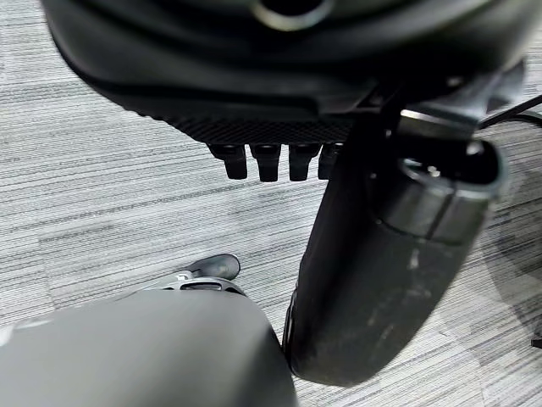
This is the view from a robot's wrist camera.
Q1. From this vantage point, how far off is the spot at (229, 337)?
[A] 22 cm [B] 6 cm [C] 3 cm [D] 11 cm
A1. [D]

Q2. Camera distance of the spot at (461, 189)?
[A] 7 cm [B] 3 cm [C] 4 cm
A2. [C]

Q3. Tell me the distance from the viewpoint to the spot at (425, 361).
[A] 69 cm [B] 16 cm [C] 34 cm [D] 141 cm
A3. [A]

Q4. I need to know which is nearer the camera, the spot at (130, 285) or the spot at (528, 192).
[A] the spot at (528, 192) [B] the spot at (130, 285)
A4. [B]

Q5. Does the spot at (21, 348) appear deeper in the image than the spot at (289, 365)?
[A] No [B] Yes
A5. [B]

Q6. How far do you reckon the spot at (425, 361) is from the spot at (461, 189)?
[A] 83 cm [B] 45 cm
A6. [A]

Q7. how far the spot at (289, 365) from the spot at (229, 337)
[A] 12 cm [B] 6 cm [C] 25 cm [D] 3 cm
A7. [D]

